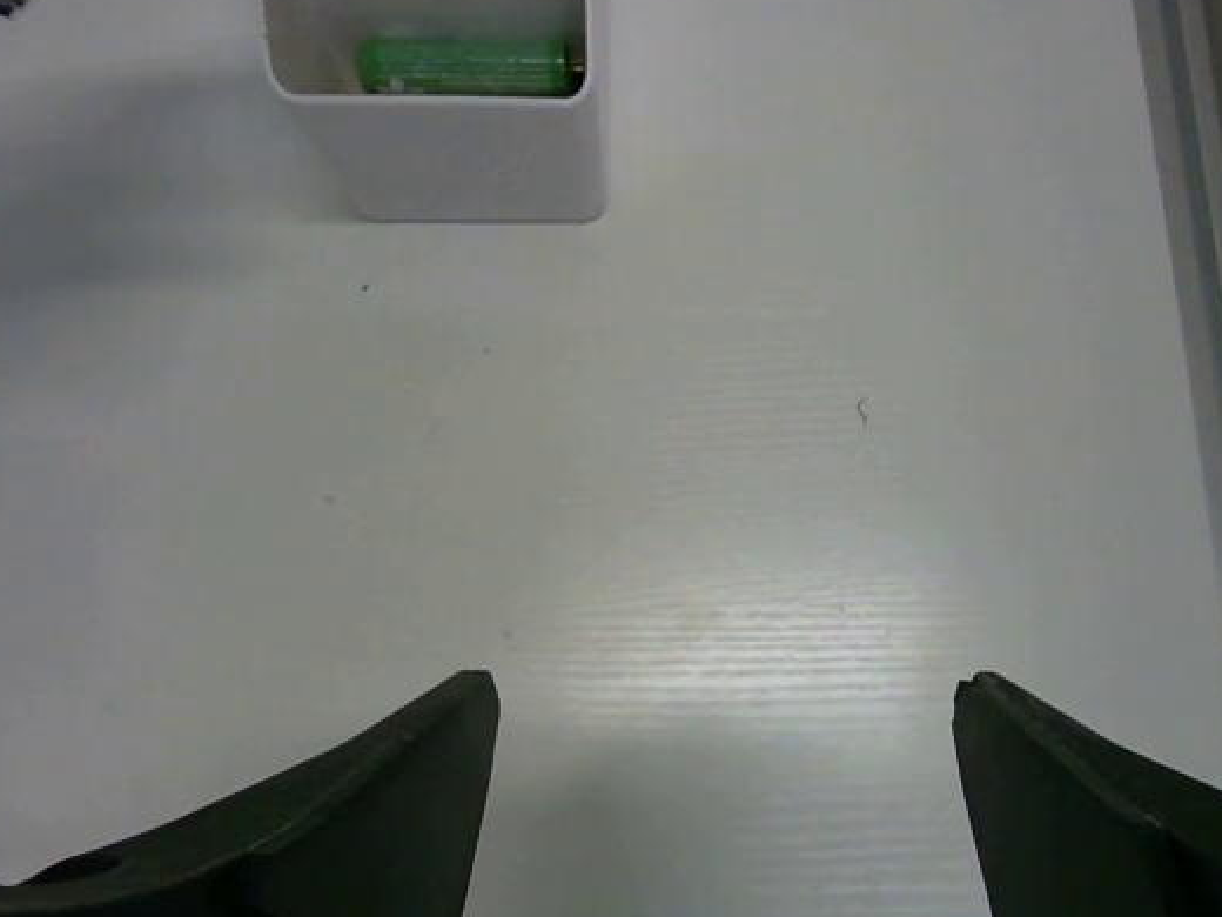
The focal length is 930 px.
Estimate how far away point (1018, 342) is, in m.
0.343
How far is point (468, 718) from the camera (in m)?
0.133
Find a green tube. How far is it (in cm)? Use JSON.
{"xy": [454, 67], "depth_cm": 30.0}
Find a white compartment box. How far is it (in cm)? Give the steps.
Position in the image: (412, 158)
Endpoints: (285, 103), (605, 103)
Size in pixels = 605 - 285 = 320 px
Real size ≈ 9.2 cm
Distance from the camera = focal length * real size / size in pixels = 930 * 9.2 / 320 = 26.7 cm
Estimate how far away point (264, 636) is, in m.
0.307
